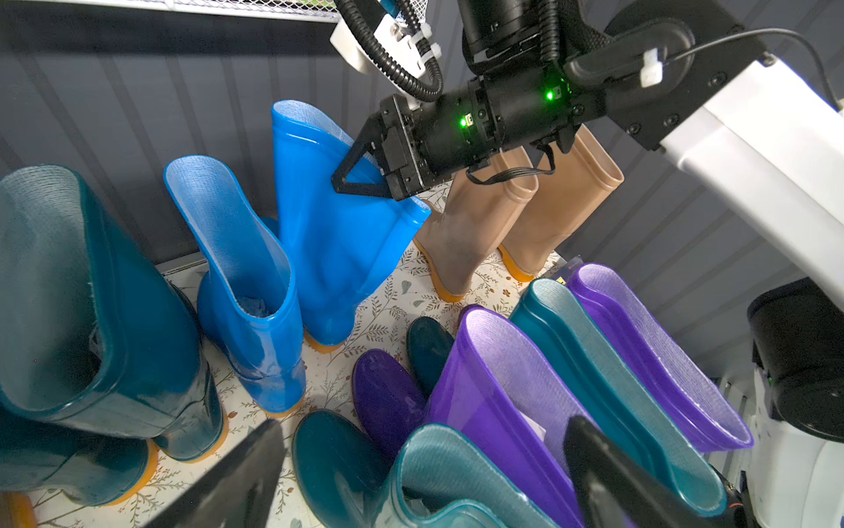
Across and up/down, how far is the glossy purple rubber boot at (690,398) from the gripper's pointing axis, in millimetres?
195 mm right and 91 mm down
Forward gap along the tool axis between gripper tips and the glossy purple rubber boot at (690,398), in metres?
About 0.087 m
